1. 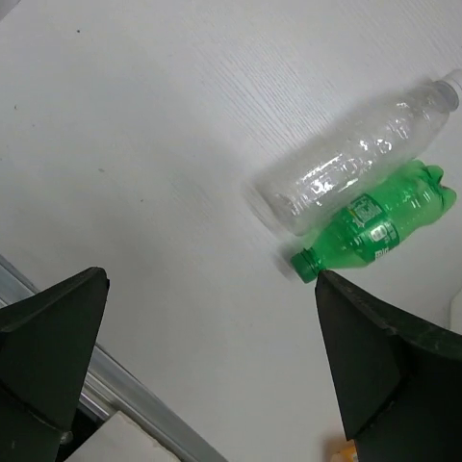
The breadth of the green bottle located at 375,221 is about 5.5 cm.
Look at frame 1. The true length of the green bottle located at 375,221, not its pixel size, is 15.9 cm.
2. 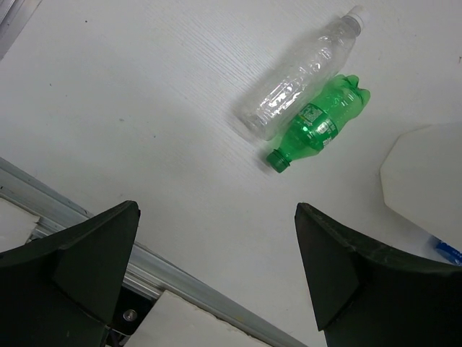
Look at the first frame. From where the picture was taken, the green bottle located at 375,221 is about 33.7 cm away.
